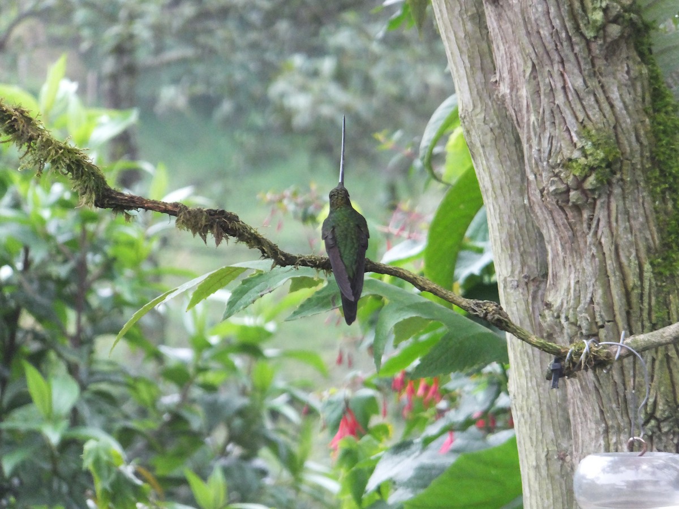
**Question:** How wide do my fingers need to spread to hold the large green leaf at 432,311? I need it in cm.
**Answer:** 6cm

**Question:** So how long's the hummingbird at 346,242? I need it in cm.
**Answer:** 17cm

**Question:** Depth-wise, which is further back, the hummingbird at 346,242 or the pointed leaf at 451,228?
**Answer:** The pointed leaf

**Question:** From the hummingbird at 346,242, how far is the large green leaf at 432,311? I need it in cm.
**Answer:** 16cm

